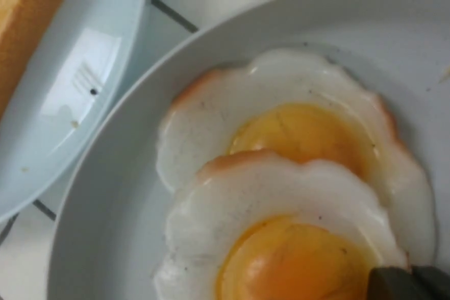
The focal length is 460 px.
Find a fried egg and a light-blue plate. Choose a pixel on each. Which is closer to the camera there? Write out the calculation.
Fried egg: pixel (285, 105), depth ≈ 13.2 cm
Light-blue plate: pixel (66, 92), depth ≈ 15.7 cm
Depths: 13.2 < 15.7
Closer: fried egg
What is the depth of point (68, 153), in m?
0.153
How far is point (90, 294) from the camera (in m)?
0.156
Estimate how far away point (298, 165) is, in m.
0.126
